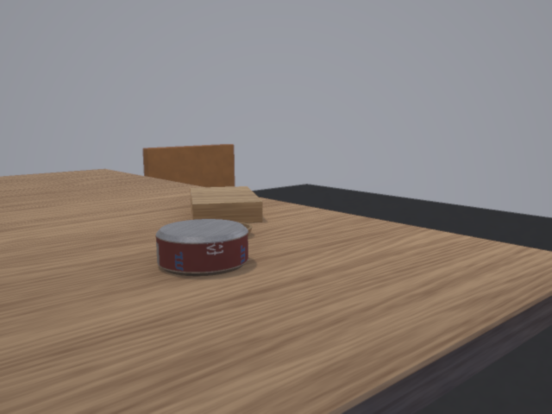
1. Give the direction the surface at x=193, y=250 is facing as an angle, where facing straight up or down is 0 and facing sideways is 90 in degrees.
90
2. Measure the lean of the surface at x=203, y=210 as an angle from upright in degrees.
0
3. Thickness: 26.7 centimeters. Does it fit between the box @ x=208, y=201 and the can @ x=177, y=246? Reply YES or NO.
NO
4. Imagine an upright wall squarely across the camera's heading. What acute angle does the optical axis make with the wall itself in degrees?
80
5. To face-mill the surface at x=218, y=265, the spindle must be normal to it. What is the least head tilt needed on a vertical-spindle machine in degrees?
90
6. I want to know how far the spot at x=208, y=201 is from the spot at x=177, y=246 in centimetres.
22.7
